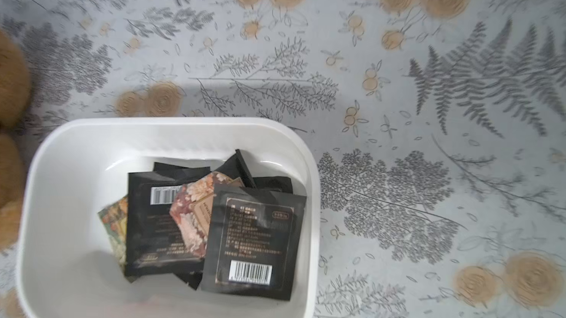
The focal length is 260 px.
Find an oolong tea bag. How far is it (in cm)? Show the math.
Location: (250, 261)
Edges: (208, 236), (297, 249)
Size in the image = √((297 − 208)² + (249 − 236)²) = 90 px
True size ≈ 7.7 cm
Distance from the camera = focal length × true size / size in the image = 260 × 7.7 / 90 = 22.2 cm
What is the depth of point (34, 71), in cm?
31.4
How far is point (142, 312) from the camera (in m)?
0.231
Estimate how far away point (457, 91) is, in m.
0.224
